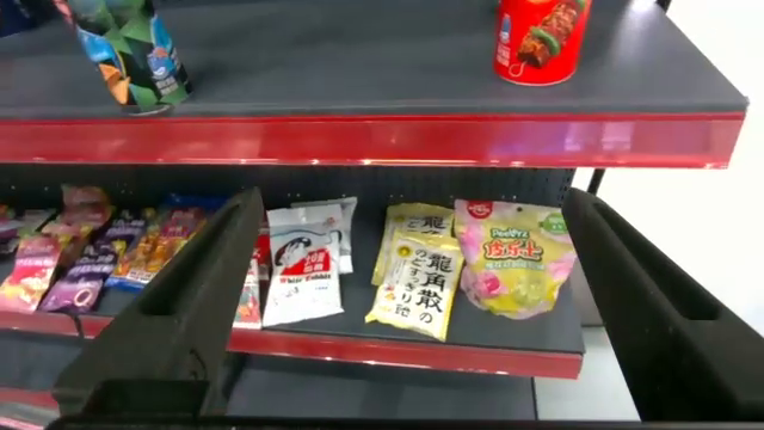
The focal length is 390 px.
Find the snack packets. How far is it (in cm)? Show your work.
Location: (431, 269)
Endpoints: (386, 273), (454, 290)
Span in pixels = sqrt((454 - 386)^2 + (290 - 273)^2) = 70 px
Real span: about 11.8 cm
Depth = focal length * real span / span in pixels = 390 * 11.8 / 70 = 65.7 cm
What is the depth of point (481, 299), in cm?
62.7
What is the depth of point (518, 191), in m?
0.753
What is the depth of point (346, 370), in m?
1.007
